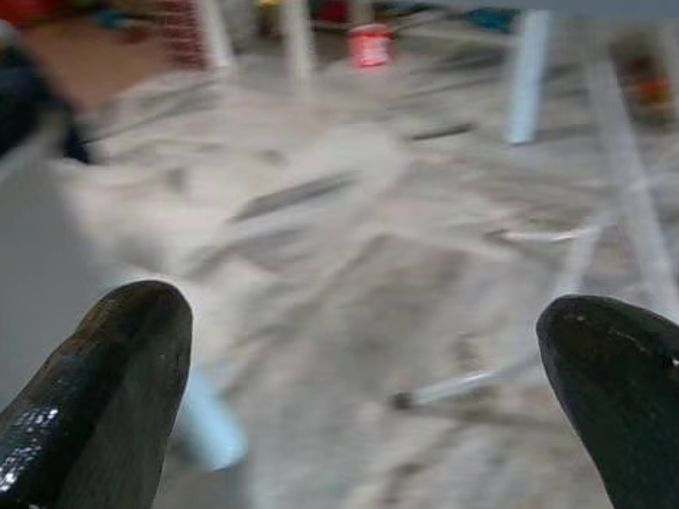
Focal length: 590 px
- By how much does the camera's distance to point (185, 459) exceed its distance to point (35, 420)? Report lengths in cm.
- 91.0 centimetres
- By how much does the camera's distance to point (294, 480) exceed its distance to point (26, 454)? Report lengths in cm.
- 86.0 centimetres
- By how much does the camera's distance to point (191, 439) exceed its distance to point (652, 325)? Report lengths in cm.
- 81.6 centimetres
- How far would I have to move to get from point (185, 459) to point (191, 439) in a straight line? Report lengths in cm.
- 10.0 centimetres
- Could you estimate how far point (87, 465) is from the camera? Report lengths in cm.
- 6.1 centimetres
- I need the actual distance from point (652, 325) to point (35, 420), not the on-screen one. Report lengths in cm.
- 7.7 centimetres
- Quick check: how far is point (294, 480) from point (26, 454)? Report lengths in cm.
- 92.6 centimetres
